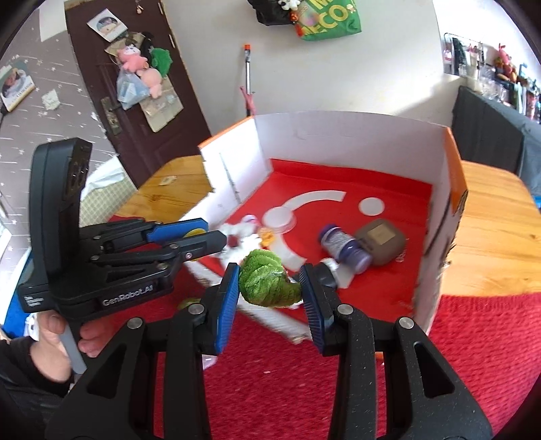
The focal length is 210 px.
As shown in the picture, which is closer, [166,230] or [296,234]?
[166,230]

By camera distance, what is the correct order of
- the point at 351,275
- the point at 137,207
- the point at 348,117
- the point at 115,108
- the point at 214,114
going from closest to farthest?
the point at 351,275 → the point at 348,117 → the point at 137,207 → the point at 115,108 → the point at 214,114

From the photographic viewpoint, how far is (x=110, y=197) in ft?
3.158

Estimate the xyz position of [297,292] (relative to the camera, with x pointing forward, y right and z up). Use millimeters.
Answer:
(112, 16, -43)

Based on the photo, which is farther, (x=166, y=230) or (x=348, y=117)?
(x=348, y=117)

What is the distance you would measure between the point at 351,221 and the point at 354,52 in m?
1.264

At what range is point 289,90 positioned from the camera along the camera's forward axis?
1270 millimetres

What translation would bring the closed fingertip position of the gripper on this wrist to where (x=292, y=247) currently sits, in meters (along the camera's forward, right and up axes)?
(0.104, 0.025, 0.002)

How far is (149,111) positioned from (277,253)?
4.819 feet

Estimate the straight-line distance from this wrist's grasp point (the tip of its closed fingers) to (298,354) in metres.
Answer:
0.085

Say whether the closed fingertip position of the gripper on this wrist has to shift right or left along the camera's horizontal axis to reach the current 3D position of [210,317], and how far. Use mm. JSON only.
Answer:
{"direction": "left", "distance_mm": 25}

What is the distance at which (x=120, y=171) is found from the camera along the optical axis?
99.5 centimetres

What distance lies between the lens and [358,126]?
0.224m

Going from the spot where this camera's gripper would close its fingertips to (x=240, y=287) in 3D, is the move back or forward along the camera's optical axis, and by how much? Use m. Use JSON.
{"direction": "back", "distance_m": 0.019}

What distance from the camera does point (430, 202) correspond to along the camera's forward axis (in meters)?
0.207

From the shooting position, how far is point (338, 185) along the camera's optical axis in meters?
0.287

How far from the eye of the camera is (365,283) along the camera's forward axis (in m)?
0.173

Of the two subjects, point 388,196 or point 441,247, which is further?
point 388,196

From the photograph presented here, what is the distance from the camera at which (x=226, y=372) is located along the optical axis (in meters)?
0.147

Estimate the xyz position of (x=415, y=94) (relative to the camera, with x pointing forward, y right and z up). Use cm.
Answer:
(89.1, 91.0, 75.9)

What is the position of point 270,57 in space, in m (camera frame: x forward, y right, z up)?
(1.126, 0.010, 1.098)

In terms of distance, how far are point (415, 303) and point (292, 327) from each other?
0.365 ft

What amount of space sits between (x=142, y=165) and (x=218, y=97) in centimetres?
85.1

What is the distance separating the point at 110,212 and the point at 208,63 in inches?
52.74

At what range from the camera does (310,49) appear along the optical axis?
0.989m

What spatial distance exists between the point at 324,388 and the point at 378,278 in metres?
0.111

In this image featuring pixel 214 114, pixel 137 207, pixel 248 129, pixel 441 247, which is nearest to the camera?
pixel 441 247
